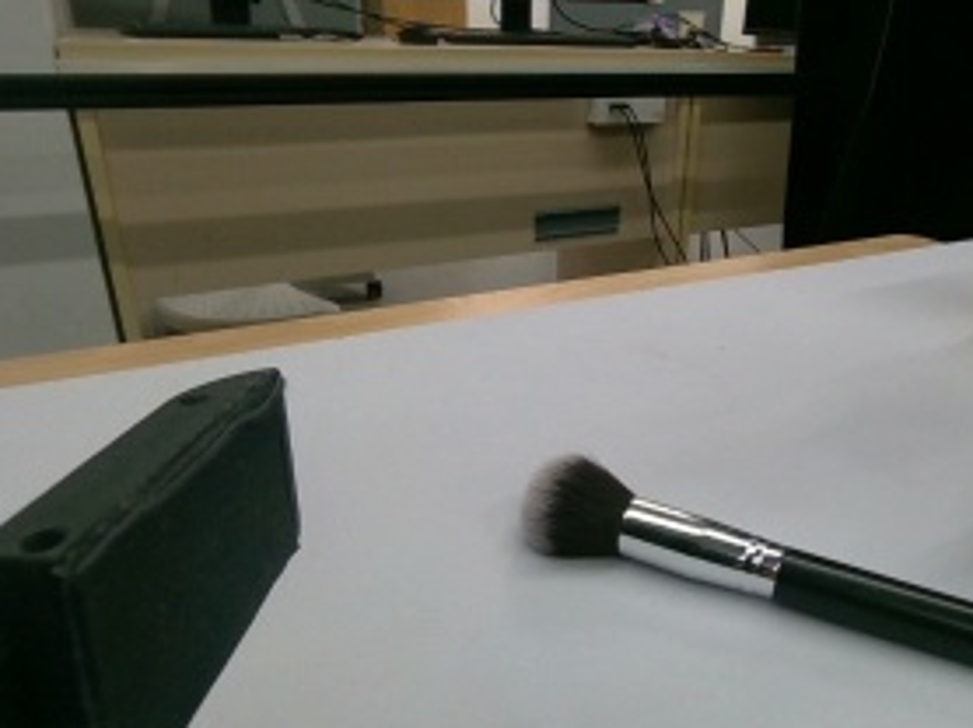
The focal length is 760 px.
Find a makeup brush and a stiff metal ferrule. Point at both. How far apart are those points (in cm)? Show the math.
Makeup brush: pixel (589, 519), depth: about 25.0 cm
Stiff metal ferrule: pixel (670, 537), depth: about 24.5 cm
Offset across the image: about 2.6 cm
Depth offset = 25.0 - 24.5 = 0.5 cm
Total distance = sqrt(offset across the image^2 + depth offset^2) = sqrt(2.6^2 + 0.5^2) = 2.6 cm
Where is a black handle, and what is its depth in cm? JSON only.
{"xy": [953, 628], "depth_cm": 21.3}
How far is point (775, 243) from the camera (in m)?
1.887
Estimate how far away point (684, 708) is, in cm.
19.9
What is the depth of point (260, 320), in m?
1.761
